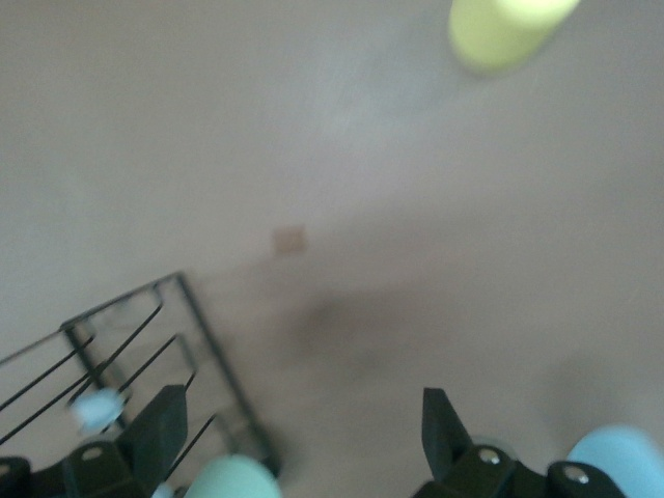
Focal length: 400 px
(1) Are the camera and the surface at (584, 302) separated by more than 50 centimetres?
Solution: no
(2) Compared with the light blue tumbler at (620, 455), is the surface at (83, 411) closer to the camera?
Solution: yes
(3) Distance from camera to the surface at (368, 455): does it exceed 20 centimetres?
Solution: yes
(4) The surface at (197, 247) is how far from the camera?
Solution: around 36 centimetres
